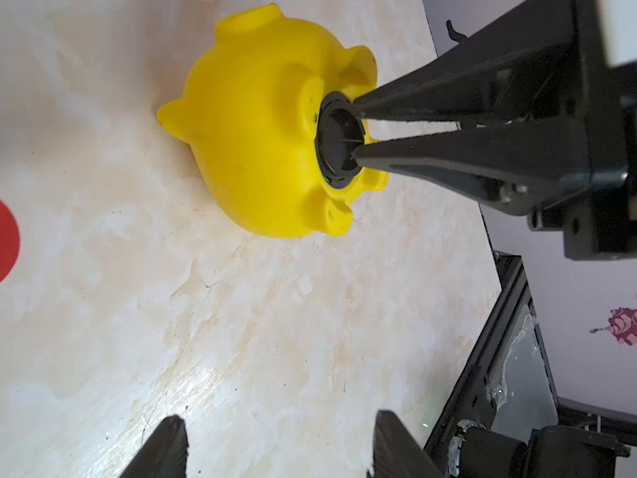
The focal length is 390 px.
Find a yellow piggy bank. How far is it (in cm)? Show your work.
Pixel: (277, 62)
Edges: (227, 214), (342, 45)
Apparent size = √((342 − 227)² + (214 − 45)²) = 204 px
Actual size ≈ 10.3 cm
Depth = focal length × actual size / apparent size = 390 × 10.3 / 204 = 19.7 cm
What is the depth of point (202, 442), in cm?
23.9
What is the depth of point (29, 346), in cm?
18.3
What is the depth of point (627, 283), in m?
0.54
